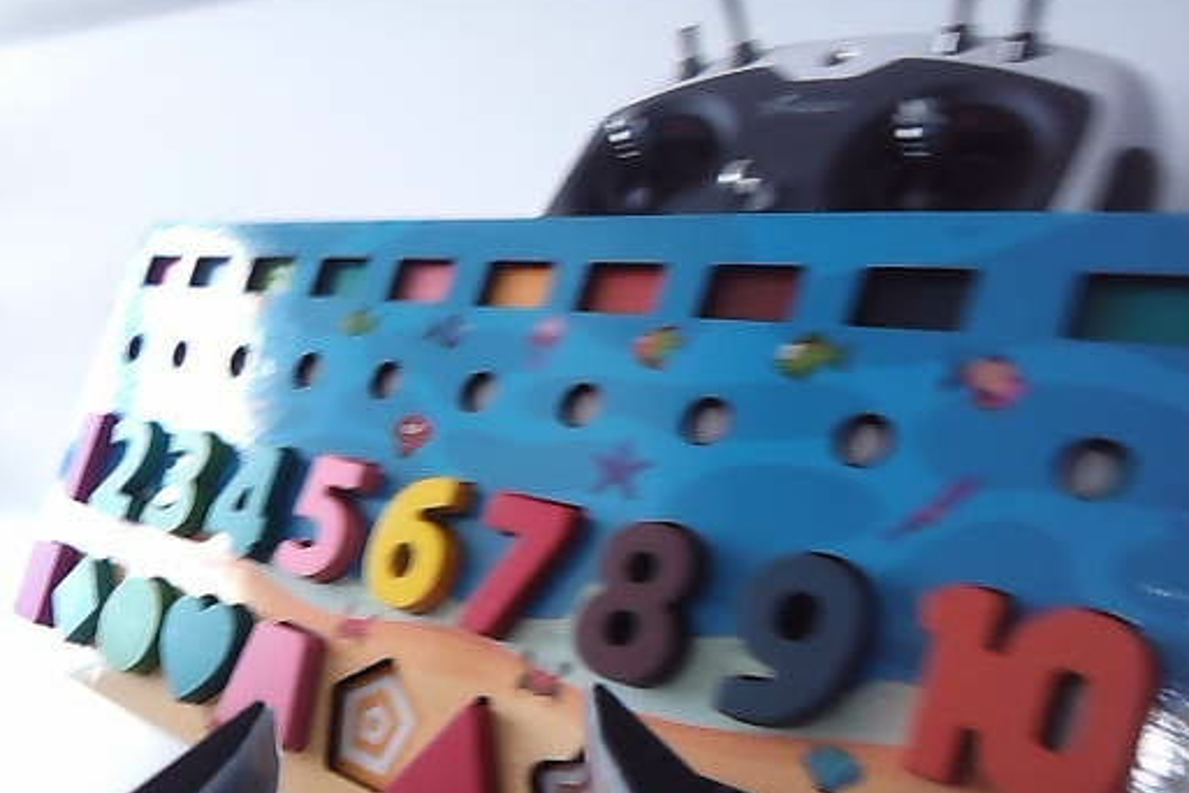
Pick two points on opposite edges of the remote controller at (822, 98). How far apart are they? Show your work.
Actual span: about 14.5 cm
Endpoints: (637, 100), (1149, 95)
Span in pixels = sqrt((1149 - 637)^2 + (100 - 95)^2) = 512 px
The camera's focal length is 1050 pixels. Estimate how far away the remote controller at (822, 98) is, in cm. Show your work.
Distance = focal length * actual span / span in pixels = 1050 * 14.5 / 512 = 29.7 cm
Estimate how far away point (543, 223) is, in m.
0.31
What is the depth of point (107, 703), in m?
0.37
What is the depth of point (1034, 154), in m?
0.25
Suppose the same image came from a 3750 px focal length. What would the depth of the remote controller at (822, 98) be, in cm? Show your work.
Distance = focal length * actual span / span in pixels = 3750 * 14.5 / 512 = 106.2 cm
